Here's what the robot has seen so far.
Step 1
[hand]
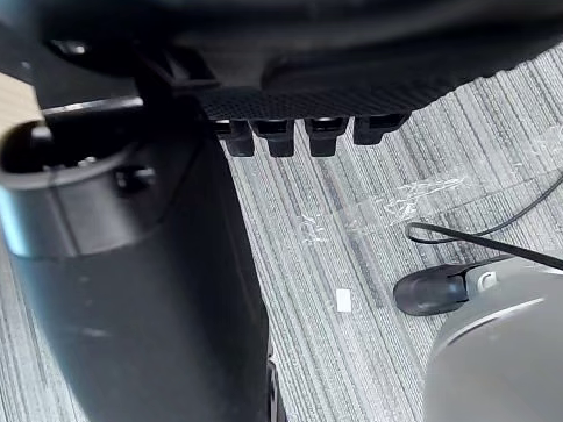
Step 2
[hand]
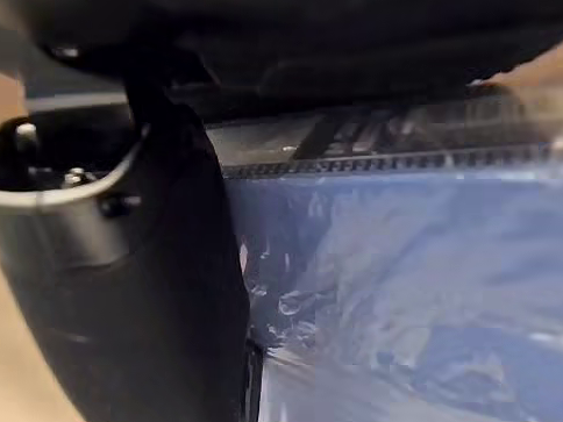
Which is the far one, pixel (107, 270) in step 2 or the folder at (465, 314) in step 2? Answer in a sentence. The folder at (465, 314) in step 2 is further.
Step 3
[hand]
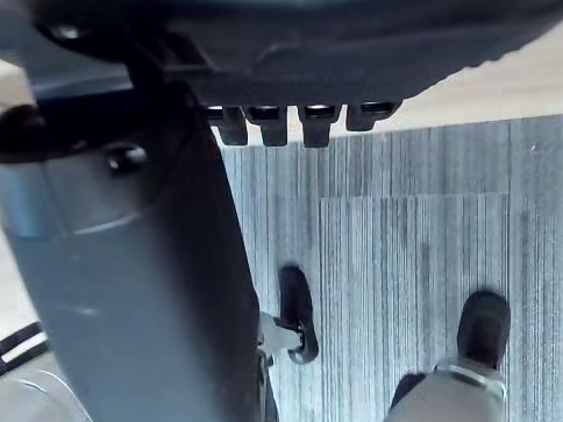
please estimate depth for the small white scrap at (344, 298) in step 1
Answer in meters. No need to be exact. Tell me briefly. About 0.61 meters.
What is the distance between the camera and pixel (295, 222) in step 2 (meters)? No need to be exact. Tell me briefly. Somewhere near 0.08 meters.
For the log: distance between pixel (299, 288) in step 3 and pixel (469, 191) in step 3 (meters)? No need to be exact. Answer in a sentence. The distance is about 0.37 meters.
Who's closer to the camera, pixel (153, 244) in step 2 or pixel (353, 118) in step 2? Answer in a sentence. Pixel (153, 244) in step 2 is in front.
